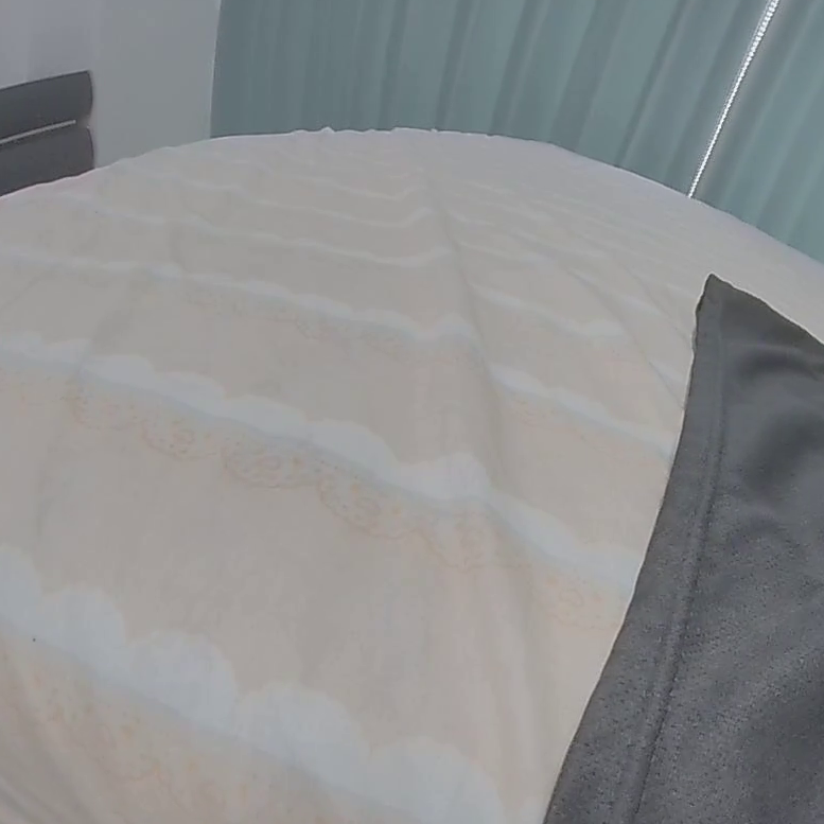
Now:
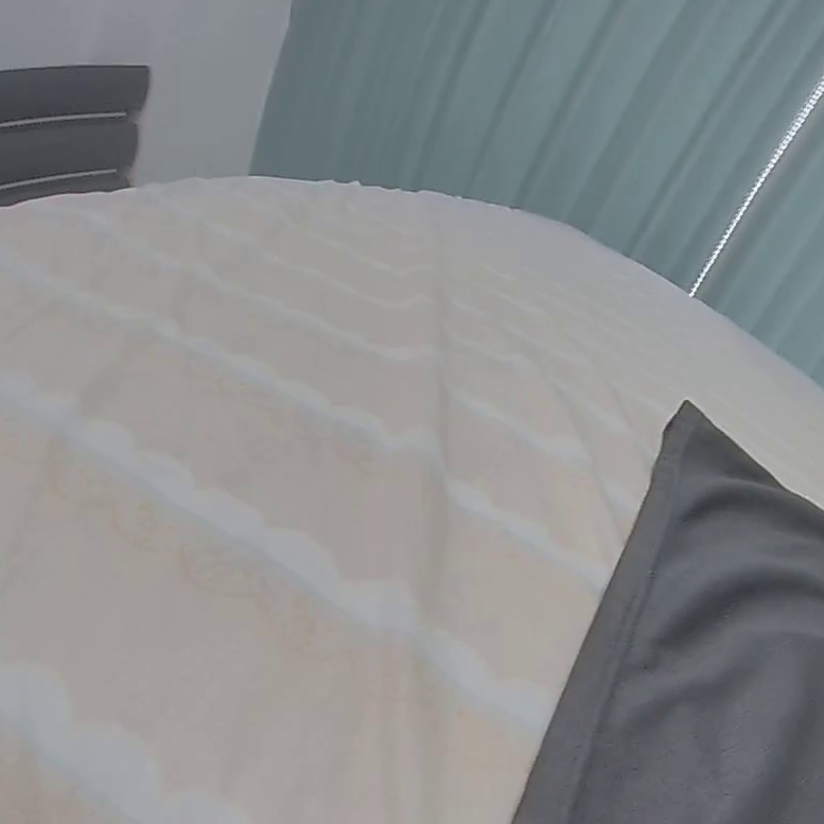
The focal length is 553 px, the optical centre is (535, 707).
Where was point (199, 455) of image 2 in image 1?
[228, 369]
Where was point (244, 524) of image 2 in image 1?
[287, 423]
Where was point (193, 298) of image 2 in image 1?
[190, 243]
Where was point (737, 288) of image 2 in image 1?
[732, 193]
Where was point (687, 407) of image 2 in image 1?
[714, 281]
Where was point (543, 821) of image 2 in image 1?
[652, 677]
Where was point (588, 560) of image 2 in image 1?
[646, 429]
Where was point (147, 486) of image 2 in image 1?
[179, 403]
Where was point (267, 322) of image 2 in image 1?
[271, 252]
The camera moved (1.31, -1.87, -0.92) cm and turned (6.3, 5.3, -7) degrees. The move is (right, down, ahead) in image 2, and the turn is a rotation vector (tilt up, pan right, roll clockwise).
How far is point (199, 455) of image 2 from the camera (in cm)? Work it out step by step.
In image 1: (228, 369)
Lens distortion: too large to triangulate
Depth by eye ~ 15.2 cm
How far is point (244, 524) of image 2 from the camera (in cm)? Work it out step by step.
In image 1: (287, 423)
Lens distortion: too large to triangulate
Depth by eye ~ 14.6 cm
